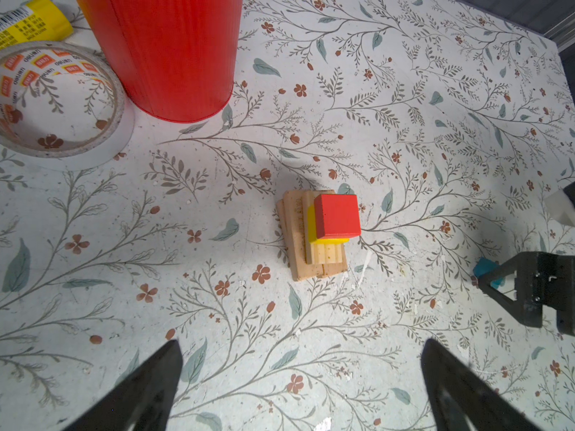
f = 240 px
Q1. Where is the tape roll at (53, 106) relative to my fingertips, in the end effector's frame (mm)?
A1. Go 204 millimeters left, 73 millimeters up and 159 millimeters forward.

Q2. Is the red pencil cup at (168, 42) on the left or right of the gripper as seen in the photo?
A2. From what I can see, left.

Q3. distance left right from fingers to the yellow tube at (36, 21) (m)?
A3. My estimate is 0.205 meters left.

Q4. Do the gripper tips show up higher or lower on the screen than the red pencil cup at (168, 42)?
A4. The gripper tips are lower in the picture.

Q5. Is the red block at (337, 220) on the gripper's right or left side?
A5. My answer: right.

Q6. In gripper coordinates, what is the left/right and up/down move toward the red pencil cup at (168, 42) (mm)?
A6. It's 84 millimeters left and 111 millimeters up.

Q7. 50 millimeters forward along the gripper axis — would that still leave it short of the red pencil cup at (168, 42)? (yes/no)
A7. Yes.

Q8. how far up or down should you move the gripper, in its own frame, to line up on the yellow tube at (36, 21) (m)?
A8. Move 0.130 meters up.

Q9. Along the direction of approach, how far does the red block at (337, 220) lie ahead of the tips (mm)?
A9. That'd be 97 millimeters.

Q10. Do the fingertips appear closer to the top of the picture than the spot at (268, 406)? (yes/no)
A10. Yes.

